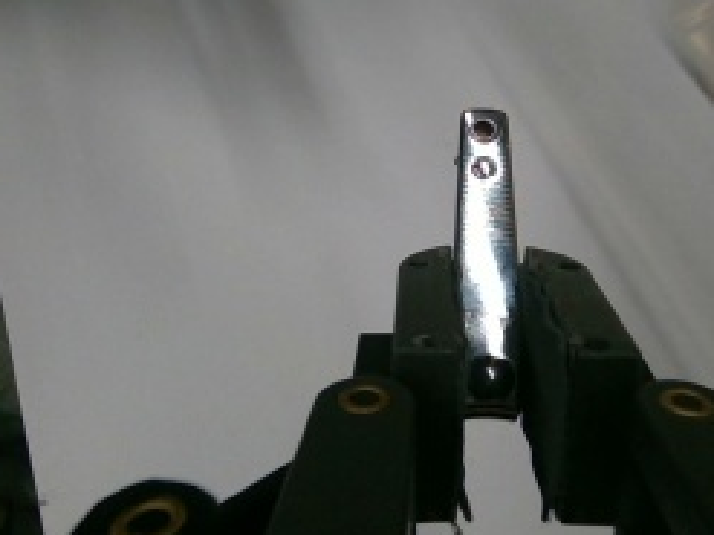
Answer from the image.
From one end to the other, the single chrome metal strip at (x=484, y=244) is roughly 46 mm.
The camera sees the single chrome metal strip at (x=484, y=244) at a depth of 94 mm.
